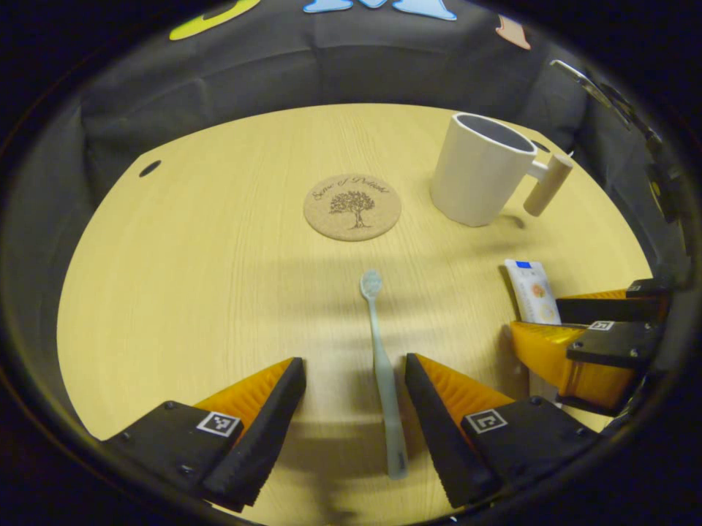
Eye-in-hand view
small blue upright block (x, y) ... No small blue upright block in this image
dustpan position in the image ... No dustpan in view
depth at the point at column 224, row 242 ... 8.3 inches
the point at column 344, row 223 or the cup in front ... The cup
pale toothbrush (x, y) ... column 383, row 372
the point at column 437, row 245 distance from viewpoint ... 8.1 inches
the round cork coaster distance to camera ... 8.9 inches
